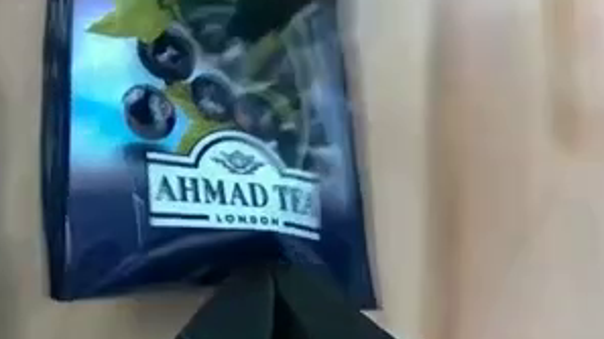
How far is the surface at (566, 305) beyond the surface at (261, 325) as seen from the camera? A rough figure will do. Tell me briefly. -> Roughly 0.09 m farther from the camera.
How much distance separates the camera from the surface at (442, 270)? A rough figure will do. Tell me briefly. -> Estimated at 0.14 m.
Say whether the surface at (123, 232) sits closer to the lens than the surface at (560, 55) does. Return a boolean. -> true
How far off is the surface at (21, 335) from whoever took this picture? A rough figure will do. Tell me briefly. -> Somewhere near 0.09 m.
How far away does the surface at (125, 275) sit from the point where this was shot? A rough figure will do. Tell me briefly. -> 0.09 m from the camera.
